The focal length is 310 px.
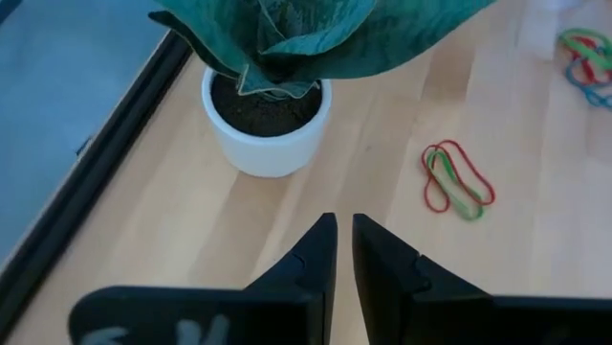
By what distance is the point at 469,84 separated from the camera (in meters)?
0.345

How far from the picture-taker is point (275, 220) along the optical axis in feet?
0.896

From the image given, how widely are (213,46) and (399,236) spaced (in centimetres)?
21.8

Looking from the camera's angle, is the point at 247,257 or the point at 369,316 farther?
the point at 247,257

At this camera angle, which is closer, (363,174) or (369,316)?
(369,316)

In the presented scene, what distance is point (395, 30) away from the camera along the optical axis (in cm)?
13.3

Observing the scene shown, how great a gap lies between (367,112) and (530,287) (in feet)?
0.725

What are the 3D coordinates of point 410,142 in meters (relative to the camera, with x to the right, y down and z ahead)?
(0.103, -0.034, 0.313)

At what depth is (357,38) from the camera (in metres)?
0.141

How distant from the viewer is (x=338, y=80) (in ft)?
1.078

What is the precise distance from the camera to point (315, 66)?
15.6 centimetres

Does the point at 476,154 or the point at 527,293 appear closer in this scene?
the point at 527,293

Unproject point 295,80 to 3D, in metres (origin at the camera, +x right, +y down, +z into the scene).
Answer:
(-0.007, -0.051, 0.166)

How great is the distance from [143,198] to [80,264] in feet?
0.224

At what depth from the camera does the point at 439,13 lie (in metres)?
0.123

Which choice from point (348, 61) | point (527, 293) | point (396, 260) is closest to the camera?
point (396, 260)

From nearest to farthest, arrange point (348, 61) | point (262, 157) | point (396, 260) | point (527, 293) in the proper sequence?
point (396, 260), point (348, 61), point (262, 157), point (527, 293)

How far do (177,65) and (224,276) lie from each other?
0.209m

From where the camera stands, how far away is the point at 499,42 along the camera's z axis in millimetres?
370

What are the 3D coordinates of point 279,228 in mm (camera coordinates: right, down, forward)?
(-26, 46, 271)

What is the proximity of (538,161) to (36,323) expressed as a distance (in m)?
0.470

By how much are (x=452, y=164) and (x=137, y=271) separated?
0.302 m

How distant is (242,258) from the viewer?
0.852ft
